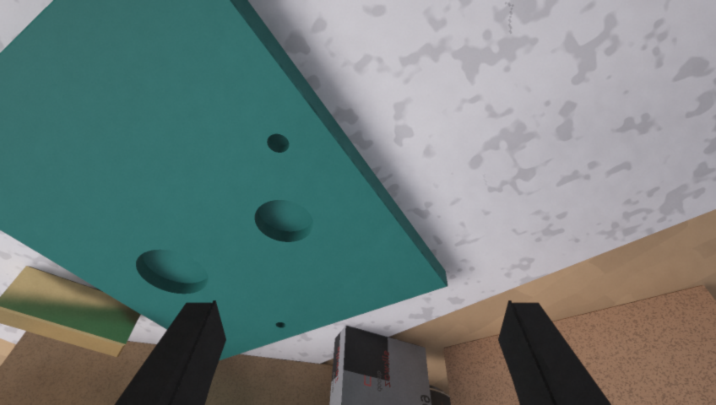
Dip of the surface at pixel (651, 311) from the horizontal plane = 90°
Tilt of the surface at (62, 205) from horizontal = 0°
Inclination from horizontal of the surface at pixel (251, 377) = 90°
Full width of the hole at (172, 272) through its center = 30 millimetres
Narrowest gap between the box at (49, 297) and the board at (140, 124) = 5 millimetres
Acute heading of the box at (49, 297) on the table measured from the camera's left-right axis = 34°
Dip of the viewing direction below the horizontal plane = 49°
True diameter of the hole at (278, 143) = 7 millimetres
